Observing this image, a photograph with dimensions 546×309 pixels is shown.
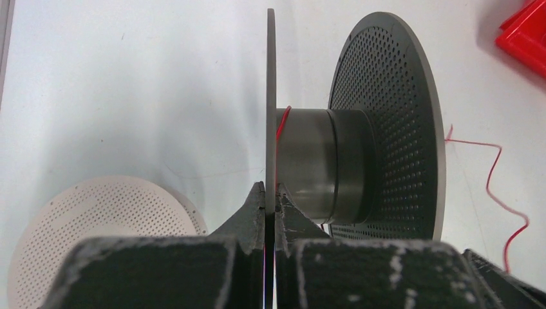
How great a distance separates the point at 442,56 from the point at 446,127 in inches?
4.83

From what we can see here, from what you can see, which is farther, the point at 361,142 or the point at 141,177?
the point at 141,177

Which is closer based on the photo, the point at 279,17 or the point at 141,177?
the point at 141,177

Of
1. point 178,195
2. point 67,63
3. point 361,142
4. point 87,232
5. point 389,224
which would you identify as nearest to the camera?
point 389,224

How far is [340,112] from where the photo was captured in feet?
0.600

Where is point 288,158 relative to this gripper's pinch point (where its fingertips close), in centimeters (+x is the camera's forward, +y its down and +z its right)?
(1.1, -1.7, 1.0)

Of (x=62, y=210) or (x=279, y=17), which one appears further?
(x=279, y=17)

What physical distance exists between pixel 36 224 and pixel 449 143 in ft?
1.796

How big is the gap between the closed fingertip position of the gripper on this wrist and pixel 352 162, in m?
0.051

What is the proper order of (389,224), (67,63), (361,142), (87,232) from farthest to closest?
(67,63) → (87,232) → (361,142) → (389,224)

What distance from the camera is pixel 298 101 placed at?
1.377 feet

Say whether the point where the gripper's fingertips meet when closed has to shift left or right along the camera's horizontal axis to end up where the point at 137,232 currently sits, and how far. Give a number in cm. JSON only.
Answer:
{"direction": "left", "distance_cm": 15.0}

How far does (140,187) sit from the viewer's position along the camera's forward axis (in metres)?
0.313

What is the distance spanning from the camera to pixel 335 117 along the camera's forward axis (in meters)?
0.179

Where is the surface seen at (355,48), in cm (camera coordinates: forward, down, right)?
(18.8, -7.2, 5.4)

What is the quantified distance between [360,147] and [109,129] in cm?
37.1

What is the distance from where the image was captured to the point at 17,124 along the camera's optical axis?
38.9 cm

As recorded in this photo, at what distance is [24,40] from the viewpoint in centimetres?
41.7

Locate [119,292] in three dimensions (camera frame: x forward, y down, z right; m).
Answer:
(0.031, 0.015, -0.017)

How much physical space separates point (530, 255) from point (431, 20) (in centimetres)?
38.9

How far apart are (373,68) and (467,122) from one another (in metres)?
0.361

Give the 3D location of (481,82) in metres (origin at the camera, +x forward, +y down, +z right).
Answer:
(0.445, -0.117, 0.335)

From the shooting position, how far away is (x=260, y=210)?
0.103 m

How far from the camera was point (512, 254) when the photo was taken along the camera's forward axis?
1.272 ft

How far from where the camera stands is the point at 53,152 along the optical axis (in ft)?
1.255

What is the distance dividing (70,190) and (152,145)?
0.114m

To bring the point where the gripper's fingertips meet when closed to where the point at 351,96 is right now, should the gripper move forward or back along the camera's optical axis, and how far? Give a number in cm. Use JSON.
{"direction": "forward", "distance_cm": 4.6}
